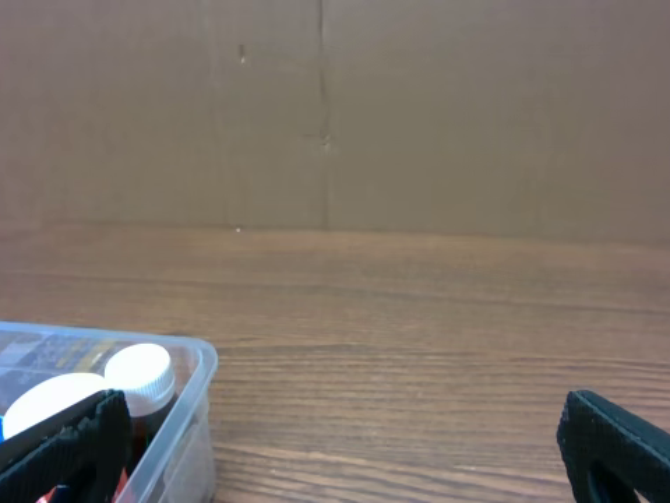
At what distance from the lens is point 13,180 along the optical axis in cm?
68.7

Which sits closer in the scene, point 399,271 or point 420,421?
point 420,421

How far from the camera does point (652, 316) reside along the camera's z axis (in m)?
0.440

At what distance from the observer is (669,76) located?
510 mm

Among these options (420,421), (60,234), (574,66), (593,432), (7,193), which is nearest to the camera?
(593,432)

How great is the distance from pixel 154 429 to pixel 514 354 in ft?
0.988

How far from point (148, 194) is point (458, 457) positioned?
55.5 cm

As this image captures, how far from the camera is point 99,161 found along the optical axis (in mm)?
652

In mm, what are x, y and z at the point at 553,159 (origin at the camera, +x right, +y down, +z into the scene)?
(276, -115, 567)

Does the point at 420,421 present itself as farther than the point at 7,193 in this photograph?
No

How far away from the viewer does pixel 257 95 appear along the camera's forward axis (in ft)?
1.908

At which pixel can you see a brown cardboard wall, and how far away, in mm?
(342, 112), 577 mm

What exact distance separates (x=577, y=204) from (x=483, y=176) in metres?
0.128

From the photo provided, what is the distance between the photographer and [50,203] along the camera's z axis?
69.5 centimetres

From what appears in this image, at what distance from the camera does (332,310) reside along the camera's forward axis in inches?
18.23

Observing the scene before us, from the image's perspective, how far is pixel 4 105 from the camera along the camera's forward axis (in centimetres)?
63.4

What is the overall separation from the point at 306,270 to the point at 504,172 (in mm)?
285

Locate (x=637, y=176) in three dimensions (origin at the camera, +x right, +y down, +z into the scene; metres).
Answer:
(0.380, -0.094, 0.561)
